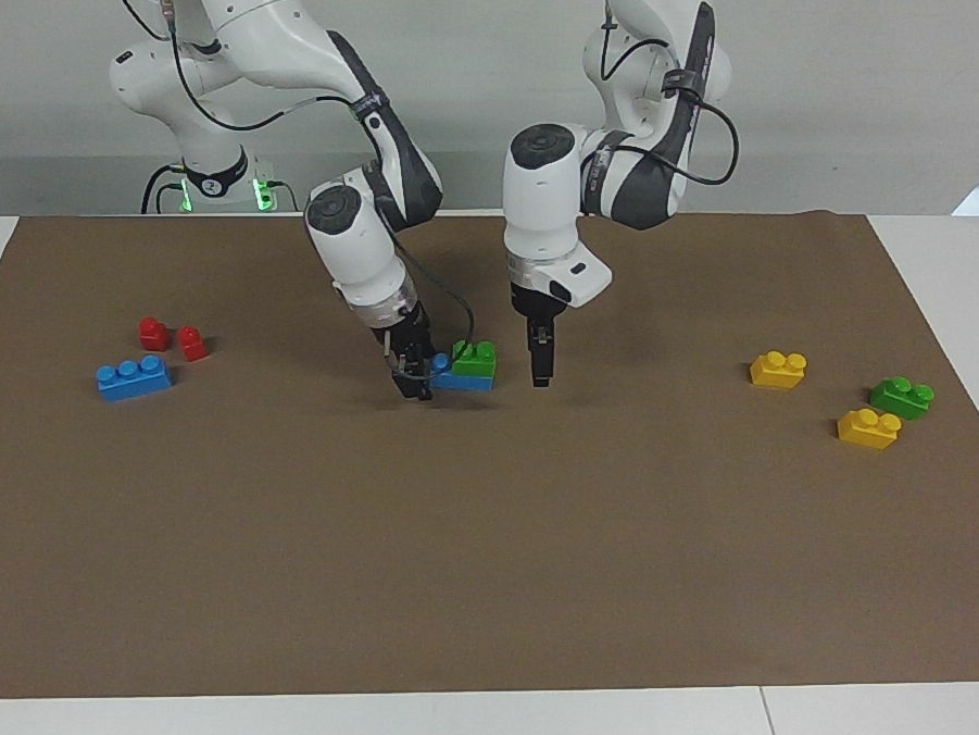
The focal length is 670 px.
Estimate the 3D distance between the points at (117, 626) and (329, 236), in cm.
54.4
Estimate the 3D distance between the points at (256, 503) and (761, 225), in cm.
101.4
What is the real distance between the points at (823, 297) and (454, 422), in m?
0.688
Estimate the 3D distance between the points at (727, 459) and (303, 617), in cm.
62.4
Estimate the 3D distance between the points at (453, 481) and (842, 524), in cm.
53.2
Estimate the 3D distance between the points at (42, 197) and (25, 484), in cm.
135.0
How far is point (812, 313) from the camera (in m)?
1.121
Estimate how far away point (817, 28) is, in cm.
166.2
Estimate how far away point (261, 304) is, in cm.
111.1
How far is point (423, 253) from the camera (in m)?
1.187
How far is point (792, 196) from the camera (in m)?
2.119
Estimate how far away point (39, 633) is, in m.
0.810
